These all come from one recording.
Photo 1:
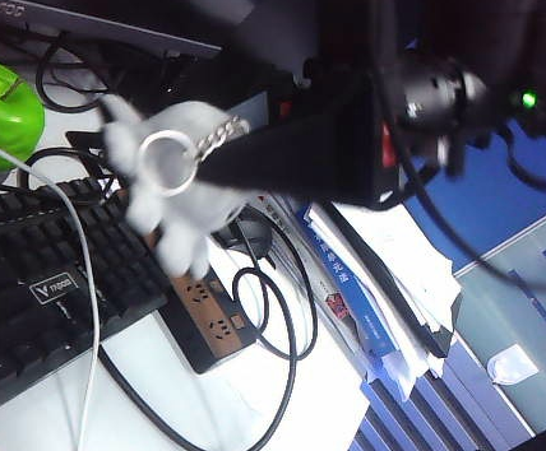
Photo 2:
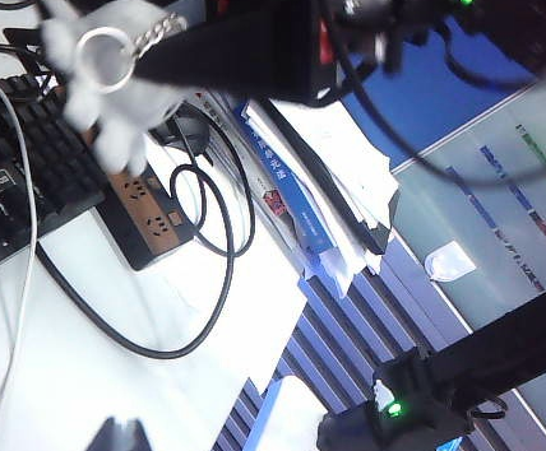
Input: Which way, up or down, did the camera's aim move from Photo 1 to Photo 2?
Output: down
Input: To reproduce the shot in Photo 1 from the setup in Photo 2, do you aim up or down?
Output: up
